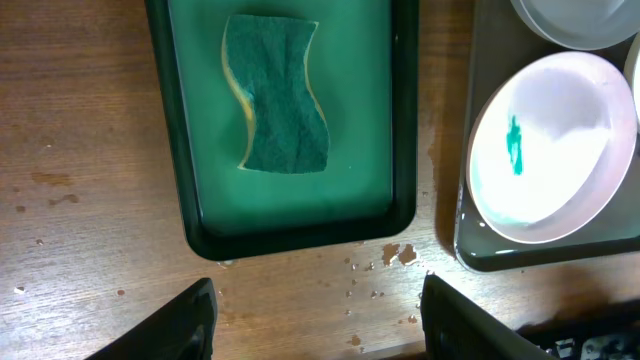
1. Drag the dark tray at pixel (218, 248) horizontally toward the nearest side edge of the frame. Which of its sides is at the back, right or left?
Right.
2. If the dark tray at pixel (218, 248) gets towed away from the middle of the image, which side goes last, right or left?
Right.
